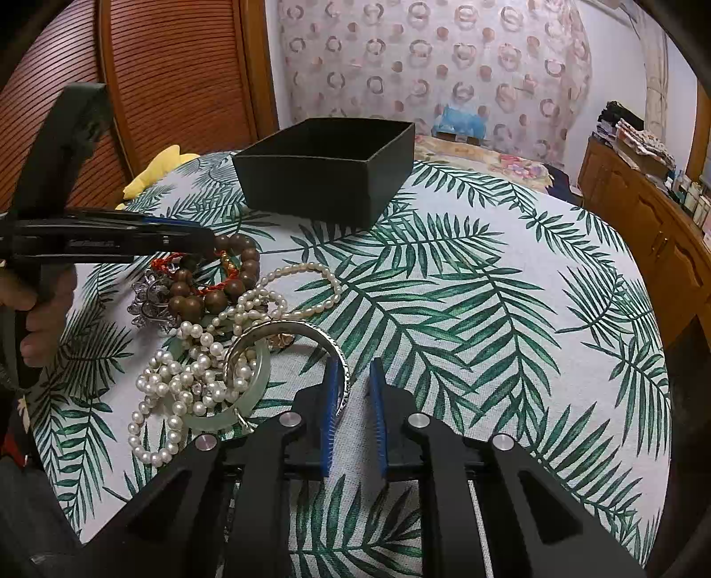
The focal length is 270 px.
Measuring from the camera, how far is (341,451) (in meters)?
0.107

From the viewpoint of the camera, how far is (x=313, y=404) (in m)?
0.088

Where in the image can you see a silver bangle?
(306, 337)

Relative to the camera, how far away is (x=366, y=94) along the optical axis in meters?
1.632

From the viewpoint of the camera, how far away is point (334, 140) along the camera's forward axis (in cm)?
27.1

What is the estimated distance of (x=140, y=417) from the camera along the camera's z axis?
0.110 metres

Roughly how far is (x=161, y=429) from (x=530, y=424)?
0.192 m

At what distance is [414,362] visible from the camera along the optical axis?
0.435 feet

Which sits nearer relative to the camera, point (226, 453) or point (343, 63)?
point (226, 453)

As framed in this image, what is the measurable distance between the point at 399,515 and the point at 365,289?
0.408 feet

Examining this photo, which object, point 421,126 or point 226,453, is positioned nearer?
point 226,453

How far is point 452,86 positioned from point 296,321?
2074 mm

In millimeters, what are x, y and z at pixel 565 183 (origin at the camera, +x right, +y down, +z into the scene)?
(993, -544, 912)

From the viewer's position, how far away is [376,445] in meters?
0.108

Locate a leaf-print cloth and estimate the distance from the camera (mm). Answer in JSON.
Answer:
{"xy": [489, 311], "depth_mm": 149}

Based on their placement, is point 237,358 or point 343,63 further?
point 343,63

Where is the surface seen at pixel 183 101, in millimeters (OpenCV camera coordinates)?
(-684, -798, 719)

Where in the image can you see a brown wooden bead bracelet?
(235, 284)

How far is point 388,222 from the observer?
0.210 metres

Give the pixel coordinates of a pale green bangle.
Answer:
(262, 383)

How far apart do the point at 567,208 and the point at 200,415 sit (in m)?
0.375
